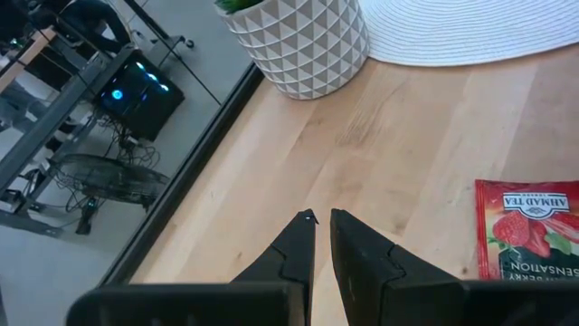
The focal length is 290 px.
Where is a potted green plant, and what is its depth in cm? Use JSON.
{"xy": [302, 36], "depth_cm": 27.2}
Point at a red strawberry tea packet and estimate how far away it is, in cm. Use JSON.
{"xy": [527, 212], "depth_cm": 18.6}
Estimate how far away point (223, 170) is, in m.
0.355
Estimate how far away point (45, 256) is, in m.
2.154
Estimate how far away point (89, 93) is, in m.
2.070
